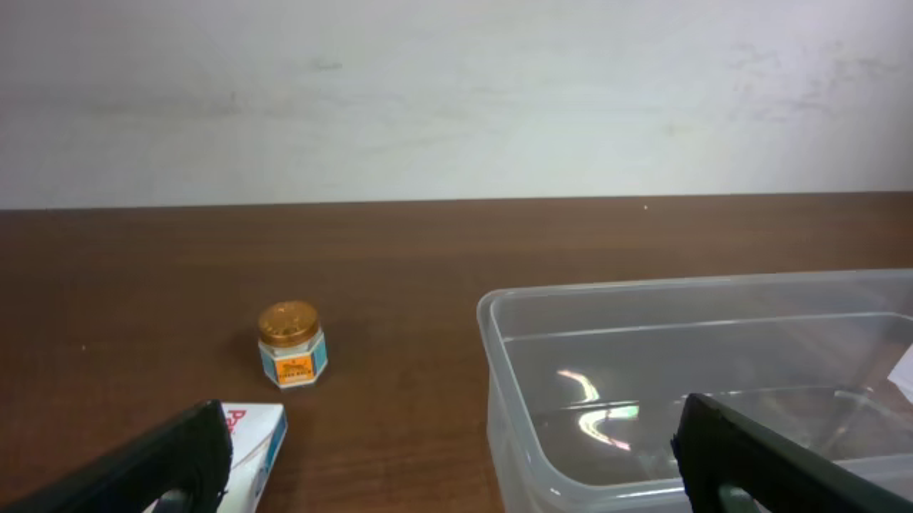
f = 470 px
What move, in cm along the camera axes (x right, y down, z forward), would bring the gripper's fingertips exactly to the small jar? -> (-10.9, 2.5, 21.0)
